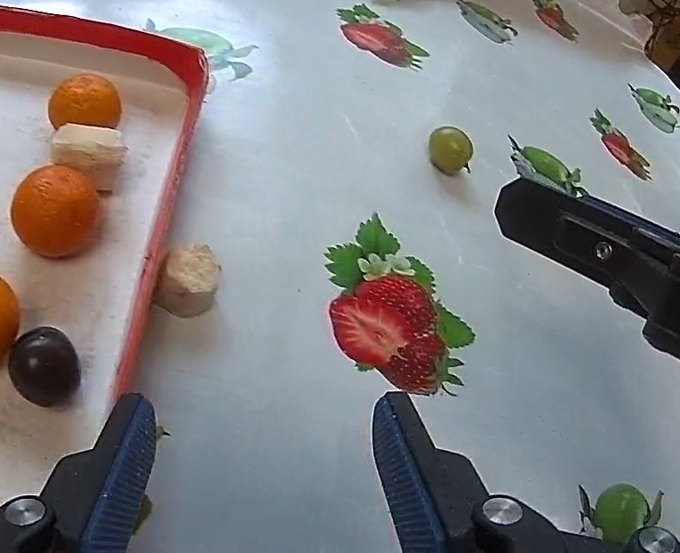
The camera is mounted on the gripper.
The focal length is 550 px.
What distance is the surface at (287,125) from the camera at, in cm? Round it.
30 cm

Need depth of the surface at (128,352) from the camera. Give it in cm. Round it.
16 cm

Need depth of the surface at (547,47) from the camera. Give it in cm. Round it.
56 cm

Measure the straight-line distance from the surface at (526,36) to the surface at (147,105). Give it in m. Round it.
0.46 m

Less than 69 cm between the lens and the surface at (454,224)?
Yep

